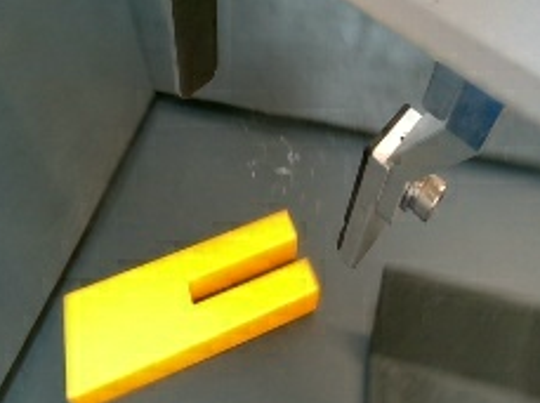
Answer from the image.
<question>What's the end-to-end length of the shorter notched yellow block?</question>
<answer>approximately 14.8 centimetres</answer>
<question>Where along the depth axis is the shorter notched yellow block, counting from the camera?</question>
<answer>approximately 21.7 centimetres</answer>
